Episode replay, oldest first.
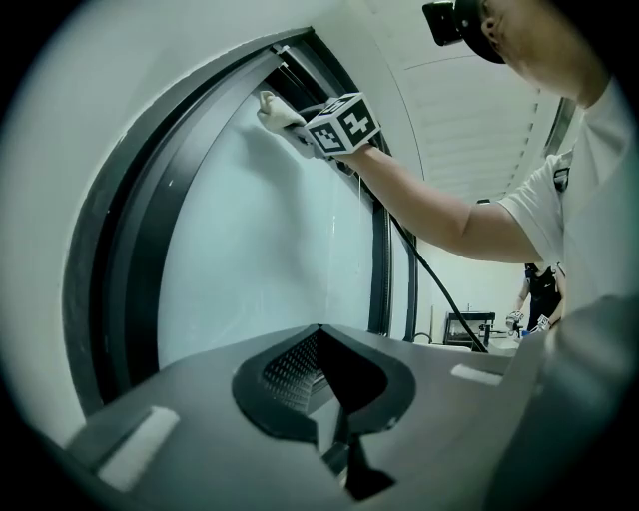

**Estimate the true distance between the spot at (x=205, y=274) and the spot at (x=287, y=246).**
183 mm

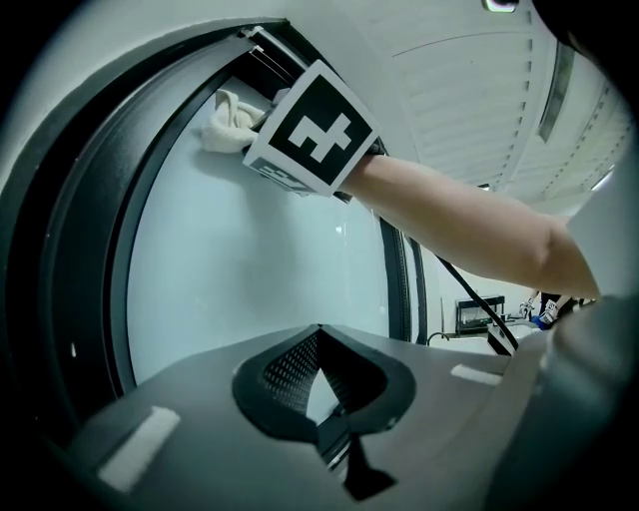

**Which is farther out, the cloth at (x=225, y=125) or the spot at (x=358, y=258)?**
the spot at (x=358, y=258)

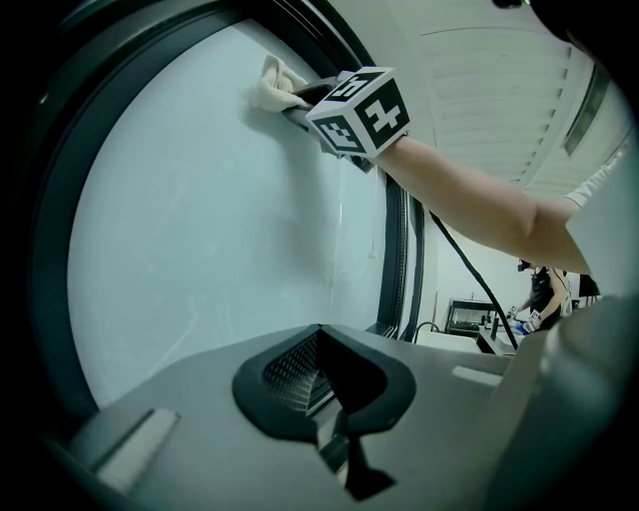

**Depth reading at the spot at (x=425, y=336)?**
1543 mm

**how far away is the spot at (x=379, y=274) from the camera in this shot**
602 mm

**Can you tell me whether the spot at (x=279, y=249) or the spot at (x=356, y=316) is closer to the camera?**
the spot at (x=279, y=249)

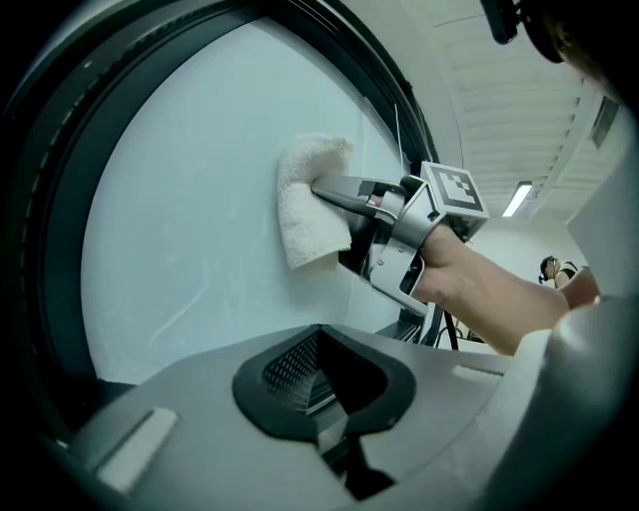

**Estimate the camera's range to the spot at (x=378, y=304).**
411 mm

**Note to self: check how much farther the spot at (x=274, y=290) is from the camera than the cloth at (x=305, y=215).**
30 mm

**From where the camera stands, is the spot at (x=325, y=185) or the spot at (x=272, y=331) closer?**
the spot at (x=325, y=185)

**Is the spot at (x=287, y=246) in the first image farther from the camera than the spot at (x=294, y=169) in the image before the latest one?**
yes

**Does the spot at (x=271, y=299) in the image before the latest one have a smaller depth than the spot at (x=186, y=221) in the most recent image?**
no

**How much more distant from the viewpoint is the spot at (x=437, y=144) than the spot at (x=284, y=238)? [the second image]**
1089 mm

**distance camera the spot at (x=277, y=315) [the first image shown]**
306 mm

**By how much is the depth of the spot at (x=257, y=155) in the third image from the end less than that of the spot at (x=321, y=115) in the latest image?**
165 mm

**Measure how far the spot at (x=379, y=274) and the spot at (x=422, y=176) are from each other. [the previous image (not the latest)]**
492 mm

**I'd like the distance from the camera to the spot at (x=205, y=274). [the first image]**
207 mm

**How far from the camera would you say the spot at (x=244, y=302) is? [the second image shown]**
182 mm

